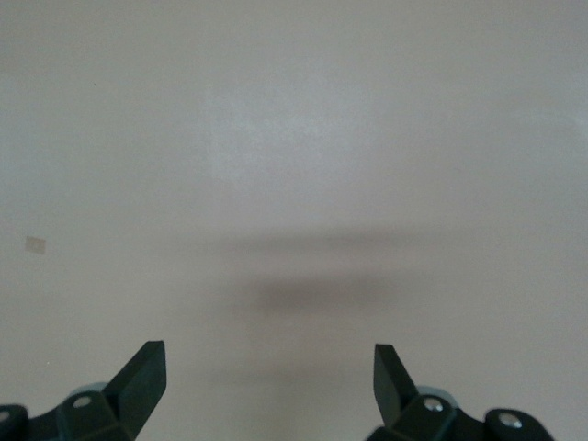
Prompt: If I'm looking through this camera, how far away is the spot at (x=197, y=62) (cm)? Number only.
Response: 51.2

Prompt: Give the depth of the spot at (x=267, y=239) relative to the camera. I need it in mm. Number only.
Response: 542

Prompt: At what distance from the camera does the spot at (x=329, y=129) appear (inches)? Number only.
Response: 20.6

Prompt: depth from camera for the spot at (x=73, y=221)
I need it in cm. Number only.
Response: 54.1

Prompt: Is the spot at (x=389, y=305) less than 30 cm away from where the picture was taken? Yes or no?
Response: No

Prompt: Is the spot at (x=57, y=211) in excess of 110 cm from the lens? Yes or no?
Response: No

